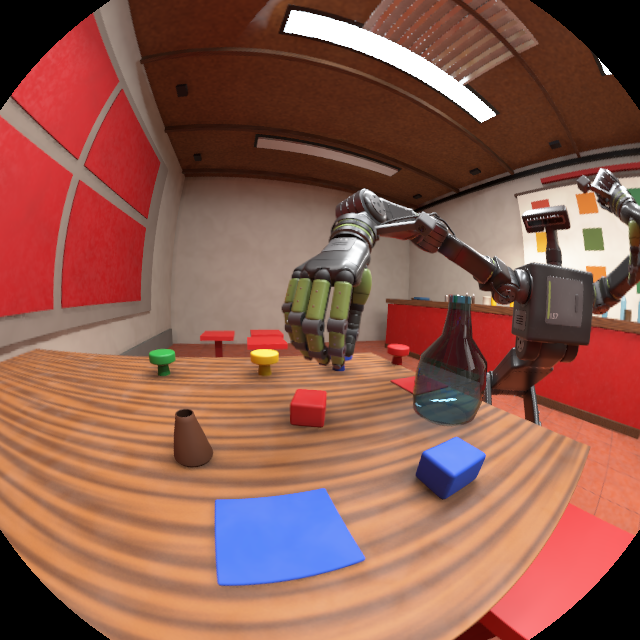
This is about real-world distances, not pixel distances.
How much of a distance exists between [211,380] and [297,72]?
2.82 m

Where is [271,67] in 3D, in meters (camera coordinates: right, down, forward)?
(-0.487, -2.534, 1.263)

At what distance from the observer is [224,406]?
29.1 centimetres

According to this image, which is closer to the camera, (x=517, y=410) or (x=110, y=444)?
(x=110, y=444)

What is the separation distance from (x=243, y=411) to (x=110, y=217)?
7.673ft

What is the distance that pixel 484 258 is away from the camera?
1.660 ft

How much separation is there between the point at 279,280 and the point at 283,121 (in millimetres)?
2809

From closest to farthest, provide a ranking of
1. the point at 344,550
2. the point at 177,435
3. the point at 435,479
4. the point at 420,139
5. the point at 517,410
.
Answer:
1. the point at 344,550
2. the point at 435,479
3. the point at 177,435
4. the point at 517,410
5. the point at 420,139

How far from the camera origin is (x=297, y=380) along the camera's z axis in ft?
1.38

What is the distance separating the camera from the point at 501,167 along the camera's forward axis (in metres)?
2.35

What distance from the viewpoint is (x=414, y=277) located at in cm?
508.4

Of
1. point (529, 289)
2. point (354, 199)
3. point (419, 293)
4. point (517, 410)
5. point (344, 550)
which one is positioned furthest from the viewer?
point (419, 293)

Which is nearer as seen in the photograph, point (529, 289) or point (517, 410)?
point (529, 289)

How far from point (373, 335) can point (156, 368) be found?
16.273 feet

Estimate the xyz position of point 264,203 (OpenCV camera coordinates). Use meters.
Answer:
(-1.083, -2.274, 4.018)

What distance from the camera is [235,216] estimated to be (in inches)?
152.55

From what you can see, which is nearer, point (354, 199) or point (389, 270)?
point (354, 199)

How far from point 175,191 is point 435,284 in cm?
542.3

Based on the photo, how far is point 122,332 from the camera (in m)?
1.87

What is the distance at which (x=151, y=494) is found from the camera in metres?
0.11

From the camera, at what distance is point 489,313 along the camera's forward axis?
224.9cm

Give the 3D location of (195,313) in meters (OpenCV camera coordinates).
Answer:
(-2.307, -0.120, 3.845)

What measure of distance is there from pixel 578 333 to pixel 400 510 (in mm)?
795
